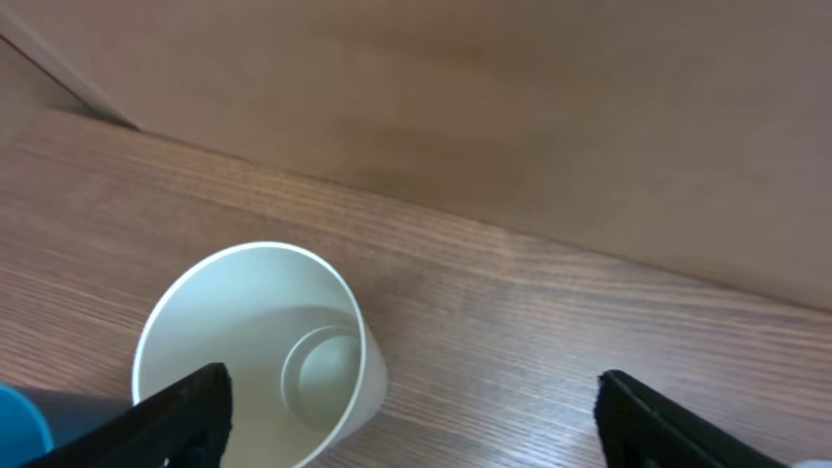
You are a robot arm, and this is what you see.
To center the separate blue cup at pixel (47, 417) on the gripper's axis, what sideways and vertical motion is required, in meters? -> left by 0.140 meters, down by 0.060 meters
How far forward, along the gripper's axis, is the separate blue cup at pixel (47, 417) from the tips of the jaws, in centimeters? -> around 4.1 centimeters
